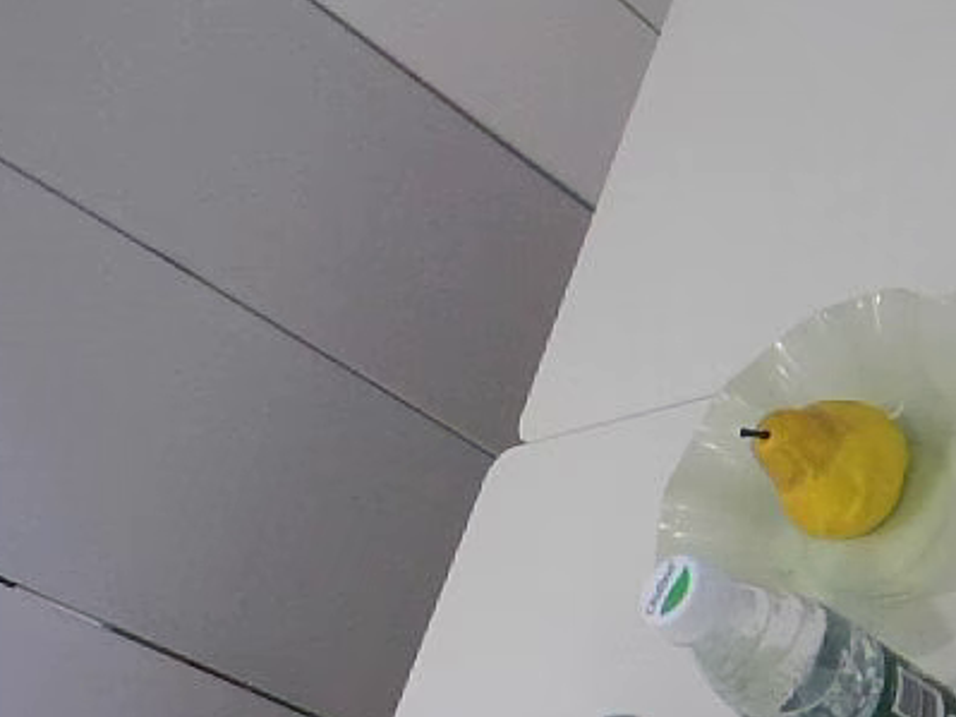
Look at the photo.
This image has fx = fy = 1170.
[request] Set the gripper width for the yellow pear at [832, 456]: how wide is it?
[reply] Around 2.7 inches
